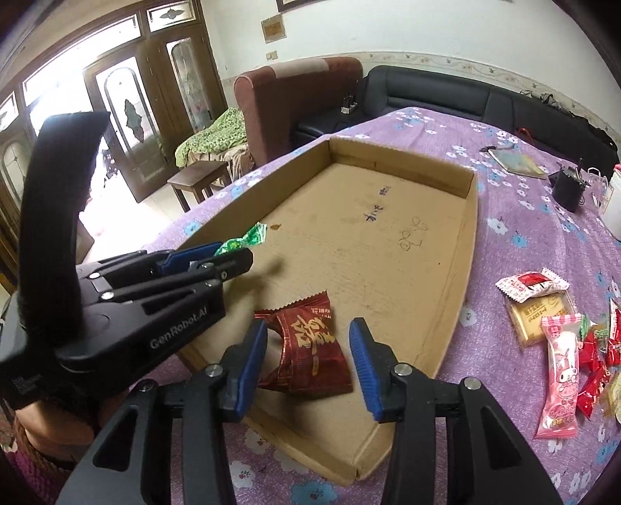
Query: Can you see a green candy?
Result: yes
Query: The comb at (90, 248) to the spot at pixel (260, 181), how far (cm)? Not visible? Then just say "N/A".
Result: N/A
